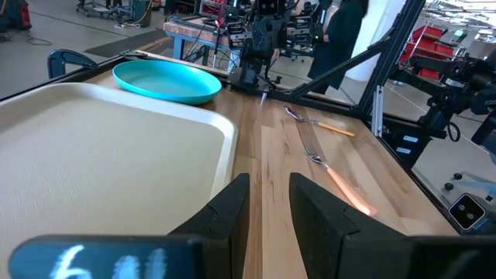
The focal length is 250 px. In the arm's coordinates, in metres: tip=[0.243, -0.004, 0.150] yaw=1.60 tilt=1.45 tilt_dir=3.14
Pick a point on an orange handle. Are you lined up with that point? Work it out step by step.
Orange handle: pixel (343, 185)
Spot straight below the gripper: below the image
Error right in the image ~ 0.184 m
Error up in the image ~ 0.250 m
Image right, in the arm's axes = (cos(yaw), sin(yaw)) = (cos(1.60), sin(1.60)) = (-0.029, 1.000)
Image up, in the arm's axes = (-sin(yaw), cos(yaw)) = (-1.000, -0.029)
Move = error right * image right + error up * image up = 0.184 * (-0.029, 1.000) + 0.250 * (-1.000, -0.029) = (-0.255, 0.177) m
Target = tip + move = (0.243, -0.004) + (-0.255, 0.177) = (-0.012, 0.173) m
Length of the move = sqrt((-0.255)**2 + 0.177**2) = 0.310 m
Lined up (within 0.02 m)? 0.310 >= 0.02, so no
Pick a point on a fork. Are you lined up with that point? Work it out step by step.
Fork: pixel (353, 198)
Spot straight below the gripper: below the image
Error right in the image ~ 0.191 m
Error up in the image ~ 0.221 m
Image right, in the arm's axes = (cos(yaw), sin(yaw)) = (cos(1.60), sin(1.60)) = (-0.029, 1.000)
Image up, in the arm's axes = (-sin(yaw), cos(yaw)) = (-1.000, -0.029)
Move = error right * image right + error up * image up = 0.191 * (-0.029, 1.000) + 0.221 * (-1.000, -0.029) = (-0.227, 0.185) m
Target = tip + move = (0.243, -0.004) + (-0.227, 0.185) = (0.016, 0.181) m
Length of the move = sqrt((-0.227)**2 + 0.185**2) = 0.293 m
Lined up (within 0.02 m)? 0.293 >= 0.02, so no
